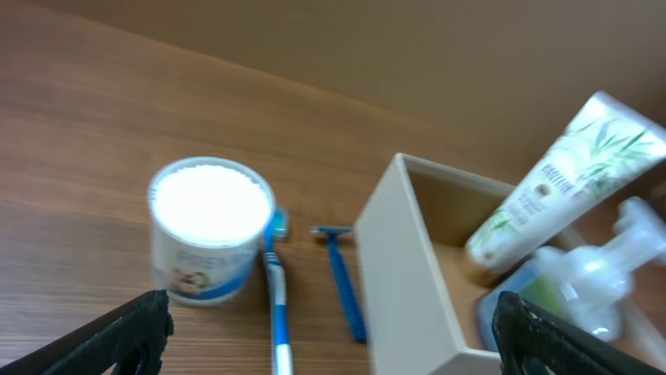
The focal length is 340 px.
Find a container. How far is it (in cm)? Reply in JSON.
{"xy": [202, 269], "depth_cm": 21.9}
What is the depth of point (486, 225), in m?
0.357
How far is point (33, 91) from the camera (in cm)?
35.8
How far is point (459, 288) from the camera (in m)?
0.362
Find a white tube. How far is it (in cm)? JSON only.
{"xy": [609, 146], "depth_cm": 27.2}
